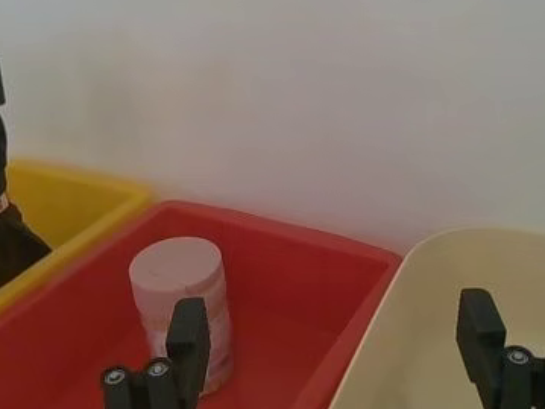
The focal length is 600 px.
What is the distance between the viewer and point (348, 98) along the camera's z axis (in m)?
0.35

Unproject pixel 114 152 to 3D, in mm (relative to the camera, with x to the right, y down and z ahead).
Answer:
(-119, -40, 460)

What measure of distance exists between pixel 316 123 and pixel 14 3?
9.46 inches

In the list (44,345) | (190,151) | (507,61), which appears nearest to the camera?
(507,61)

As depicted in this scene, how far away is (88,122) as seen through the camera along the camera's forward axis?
457mm

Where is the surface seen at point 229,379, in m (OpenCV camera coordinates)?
(-0.024, 0.101, 0.350)

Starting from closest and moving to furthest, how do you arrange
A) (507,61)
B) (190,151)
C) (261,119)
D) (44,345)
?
1. (507,61)
2. (44,345)
3. (261,119)
4. (190,151)

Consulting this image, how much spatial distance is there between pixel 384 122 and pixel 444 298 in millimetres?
111

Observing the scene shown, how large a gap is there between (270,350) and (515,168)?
180 mm

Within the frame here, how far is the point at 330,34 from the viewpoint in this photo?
33.7 centimetres

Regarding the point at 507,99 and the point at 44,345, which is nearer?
the point at 507,99

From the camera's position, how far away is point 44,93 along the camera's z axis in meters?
0.46

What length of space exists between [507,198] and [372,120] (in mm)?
90

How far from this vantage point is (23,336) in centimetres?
32.5

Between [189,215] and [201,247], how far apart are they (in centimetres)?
6.9

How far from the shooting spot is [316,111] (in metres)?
0.37

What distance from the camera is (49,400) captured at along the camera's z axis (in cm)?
34.8

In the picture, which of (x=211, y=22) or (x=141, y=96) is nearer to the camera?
(x=211, y=22)

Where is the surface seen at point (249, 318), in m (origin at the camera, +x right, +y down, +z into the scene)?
(-0.014, 0.073, 0.391)

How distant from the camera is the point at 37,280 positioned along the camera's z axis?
1.128 feet

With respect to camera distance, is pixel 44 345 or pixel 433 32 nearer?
pixel 433 32

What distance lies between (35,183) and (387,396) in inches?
12.46

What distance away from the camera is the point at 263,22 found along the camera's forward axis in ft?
1.16
